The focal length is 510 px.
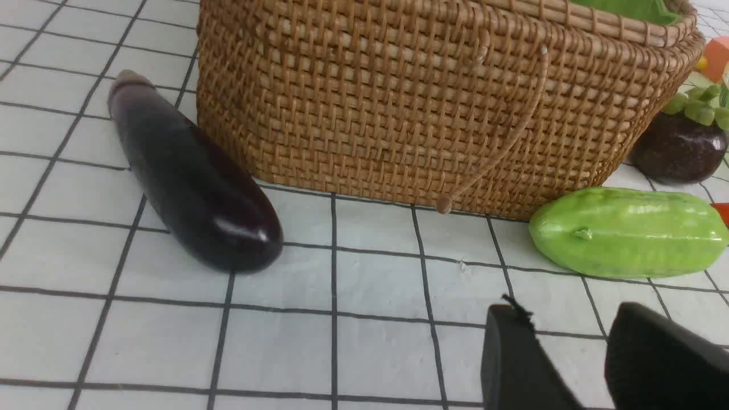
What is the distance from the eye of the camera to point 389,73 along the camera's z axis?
0.776ft

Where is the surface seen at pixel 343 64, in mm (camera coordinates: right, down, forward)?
(-11, -67, 234)

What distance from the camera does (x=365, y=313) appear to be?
24.0cm

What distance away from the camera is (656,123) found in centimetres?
36.3

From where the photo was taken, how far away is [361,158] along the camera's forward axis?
0.27 m

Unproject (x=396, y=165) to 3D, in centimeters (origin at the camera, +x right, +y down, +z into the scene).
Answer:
(1.5, -2.4, 27.6)

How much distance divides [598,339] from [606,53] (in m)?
0.14

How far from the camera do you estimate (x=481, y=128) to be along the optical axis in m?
0.26

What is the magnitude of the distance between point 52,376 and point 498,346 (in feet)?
0.56

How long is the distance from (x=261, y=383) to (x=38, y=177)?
0.494ft

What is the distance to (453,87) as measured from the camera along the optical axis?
0.24m

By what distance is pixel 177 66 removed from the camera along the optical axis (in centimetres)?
34.5

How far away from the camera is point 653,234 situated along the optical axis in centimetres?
27.0

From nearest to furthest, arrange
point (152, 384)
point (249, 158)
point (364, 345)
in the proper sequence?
1. point (152, 384)
2. point (364, 345)
3. point (249, 158)

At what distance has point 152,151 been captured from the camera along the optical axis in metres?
0.24

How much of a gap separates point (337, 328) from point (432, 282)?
0.195 ft

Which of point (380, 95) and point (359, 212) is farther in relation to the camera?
point (359, 212)

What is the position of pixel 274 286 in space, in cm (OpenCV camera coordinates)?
(-4.3, 3.5, 23.9)

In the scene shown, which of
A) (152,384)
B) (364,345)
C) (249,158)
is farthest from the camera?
(249,158)

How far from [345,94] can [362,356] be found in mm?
120

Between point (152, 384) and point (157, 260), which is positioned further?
point (157, 260)

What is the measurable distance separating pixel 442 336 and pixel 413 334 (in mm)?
14
